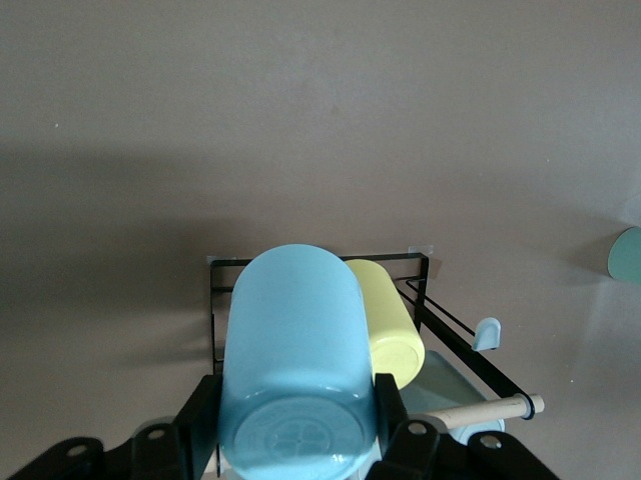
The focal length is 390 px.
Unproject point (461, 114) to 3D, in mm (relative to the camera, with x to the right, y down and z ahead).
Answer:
(143, -135, 402)

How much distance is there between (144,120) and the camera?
0.318 metres

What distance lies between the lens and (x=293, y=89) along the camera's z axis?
0.346 m

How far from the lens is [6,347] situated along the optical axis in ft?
1.109

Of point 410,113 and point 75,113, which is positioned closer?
point 75,113

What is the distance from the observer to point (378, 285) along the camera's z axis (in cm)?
29.7

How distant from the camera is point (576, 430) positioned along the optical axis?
62.7 cm

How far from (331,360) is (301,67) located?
288mm

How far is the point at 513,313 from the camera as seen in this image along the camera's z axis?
508 mm

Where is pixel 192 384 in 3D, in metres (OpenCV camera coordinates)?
(-0.136, 0.146, 0.401)

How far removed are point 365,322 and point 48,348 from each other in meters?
0.324

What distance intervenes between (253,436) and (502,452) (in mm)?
75

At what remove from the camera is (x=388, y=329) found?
259 millimetres

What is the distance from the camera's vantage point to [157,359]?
382 mm

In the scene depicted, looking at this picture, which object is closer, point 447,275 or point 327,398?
point 327,398

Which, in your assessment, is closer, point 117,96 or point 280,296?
point 280,296

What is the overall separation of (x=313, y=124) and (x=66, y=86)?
0.200 meters

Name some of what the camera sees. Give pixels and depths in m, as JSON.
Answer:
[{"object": "wooden rod", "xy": [491, 408], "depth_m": 0.282}, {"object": "light blue cup", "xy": [294, 370], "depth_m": 0.128}, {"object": "yellow cup", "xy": [386, 326], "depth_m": 0.261}]
